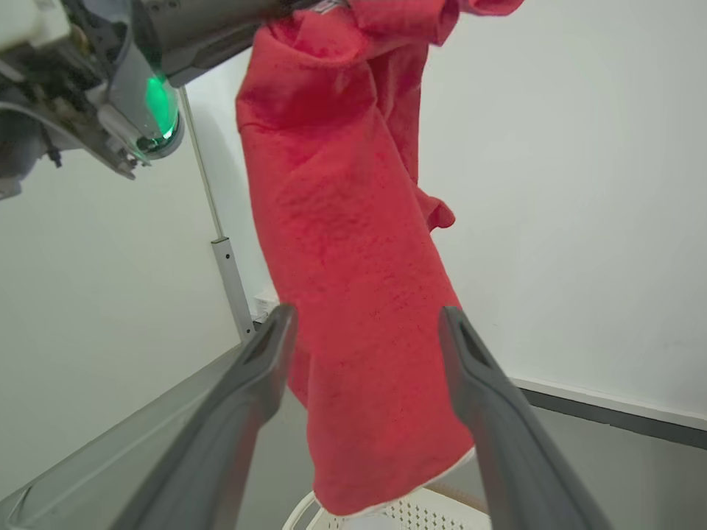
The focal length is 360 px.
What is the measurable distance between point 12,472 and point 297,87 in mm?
847

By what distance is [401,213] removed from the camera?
0.155m

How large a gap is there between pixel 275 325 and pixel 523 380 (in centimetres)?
76.0

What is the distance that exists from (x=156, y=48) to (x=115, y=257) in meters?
0.717

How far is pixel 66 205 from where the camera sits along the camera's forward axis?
2.185 ft

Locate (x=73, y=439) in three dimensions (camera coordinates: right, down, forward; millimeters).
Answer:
(-535, 331, 672)

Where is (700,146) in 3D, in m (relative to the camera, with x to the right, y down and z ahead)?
(0.474, -0.164, 0.465)

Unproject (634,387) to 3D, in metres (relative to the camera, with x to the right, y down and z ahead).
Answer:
(0.517, 0.224, 0.611)

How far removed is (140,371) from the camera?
0.772 m

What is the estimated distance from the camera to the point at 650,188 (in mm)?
513

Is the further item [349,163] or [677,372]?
[677,372]

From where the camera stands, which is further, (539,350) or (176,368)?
(176,368)

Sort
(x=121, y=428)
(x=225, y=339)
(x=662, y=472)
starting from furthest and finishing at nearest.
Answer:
1. (x=225, y=339)
2. (x=121, y=428)
3. (x=662, y=472)

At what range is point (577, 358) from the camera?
65.5cm

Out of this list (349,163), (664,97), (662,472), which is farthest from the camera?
(662,472)

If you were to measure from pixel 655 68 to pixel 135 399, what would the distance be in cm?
107.6

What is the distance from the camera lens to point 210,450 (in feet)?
0.209

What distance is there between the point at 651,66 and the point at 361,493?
2.070 ft

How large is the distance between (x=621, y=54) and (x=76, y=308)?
978 mm

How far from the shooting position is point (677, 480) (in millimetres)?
521

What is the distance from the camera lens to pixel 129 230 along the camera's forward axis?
75.2 centimetres

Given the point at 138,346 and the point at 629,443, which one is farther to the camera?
the point at 138,346

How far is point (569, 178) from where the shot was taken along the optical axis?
57.3cm
